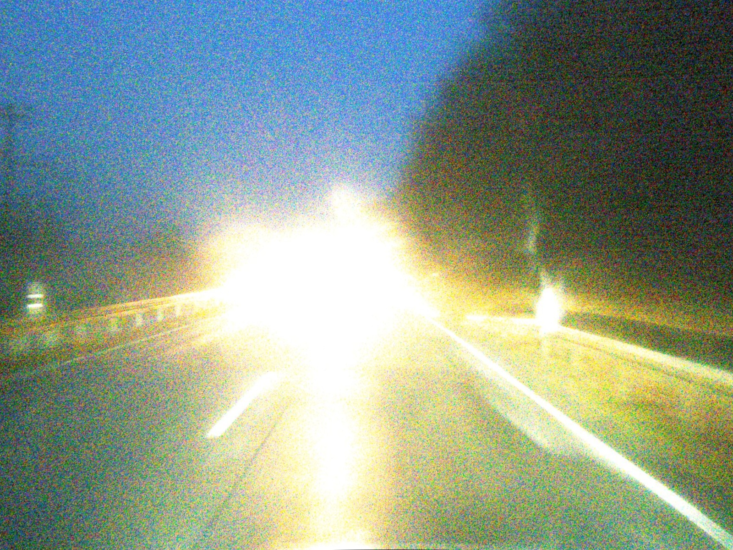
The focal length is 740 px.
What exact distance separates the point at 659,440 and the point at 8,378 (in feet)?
28.1

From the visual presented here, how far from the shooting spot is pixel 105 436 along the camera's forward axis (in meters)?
6.87

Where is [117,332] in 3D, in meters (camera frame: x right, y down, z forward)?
(-5.86, 1.30, 17.65)

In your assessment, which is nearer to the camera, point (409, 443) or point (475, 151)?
point (409, 443)

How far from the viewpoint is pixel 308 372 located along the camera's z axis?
35.4 ft

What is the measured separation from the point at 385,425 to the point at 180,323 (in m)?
14.8

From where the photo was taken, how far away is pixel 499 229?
39284 mm

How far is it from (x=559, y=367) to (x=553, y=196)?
19023mm

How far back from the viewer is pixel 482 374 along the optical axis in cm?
1100

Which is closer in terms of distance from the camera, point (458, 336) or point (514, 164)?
point (458, 336)

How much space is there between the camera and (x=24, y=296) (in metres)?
12.9

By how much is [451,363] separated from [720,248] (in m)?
4.81

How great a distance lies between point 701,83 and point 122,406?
13531 millimetres

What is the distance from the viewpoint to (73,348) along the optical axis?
14.4 meters

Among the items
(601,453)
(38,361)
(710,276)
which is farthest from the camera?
(38,361)

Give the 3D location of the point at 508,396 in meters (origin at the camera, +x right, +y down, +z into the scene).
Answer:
(1.76, 1.43, 9.11)

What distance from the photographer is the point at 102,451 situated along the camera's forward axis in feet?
20.3

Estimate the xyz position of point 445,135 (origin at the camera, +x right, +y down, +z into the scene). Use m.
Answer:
(4.28, -7.21, 39.96)

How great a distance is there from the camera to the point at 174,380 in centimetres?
1006

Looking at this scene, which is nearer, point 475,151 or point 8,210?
point 8,210

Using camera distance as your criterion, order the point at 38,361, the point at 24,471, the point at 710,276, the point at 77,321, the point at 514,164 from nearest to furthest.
1. the point at 24,471
2. the point at 710,276
3. the point at 38,361
4. the point at 77,321
5. the point at 514,164

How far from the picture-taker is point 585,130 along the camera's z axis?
23.7m

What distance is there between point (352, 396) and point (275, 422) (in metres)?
1.85
